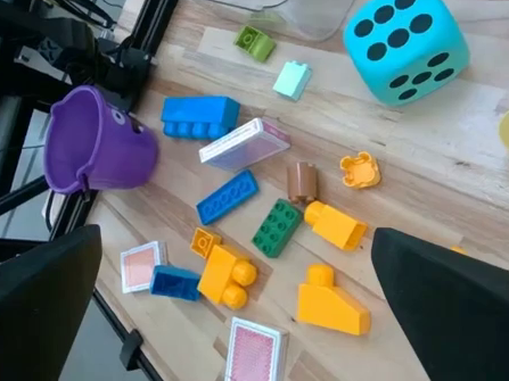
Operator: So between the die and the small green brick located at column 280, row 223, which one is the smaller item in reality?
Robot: The small green brick.
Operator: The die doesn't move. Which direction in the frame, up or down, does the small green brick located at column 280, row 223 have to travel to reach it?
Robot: Up.
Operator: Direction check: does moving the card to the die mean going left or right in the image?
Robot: Right.
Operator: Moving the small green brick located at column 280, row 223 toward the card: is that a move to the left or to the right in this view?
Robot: Left.
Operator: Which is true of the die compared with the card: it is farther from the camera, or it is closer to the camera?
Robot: Closer.
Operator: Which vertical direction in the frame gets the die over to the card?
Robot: Down.
